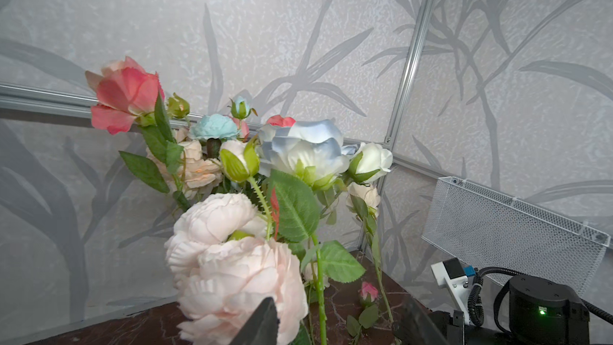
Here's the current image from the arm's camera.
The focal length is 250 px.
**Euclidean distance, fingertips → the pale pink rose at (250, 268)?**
2.4 inches

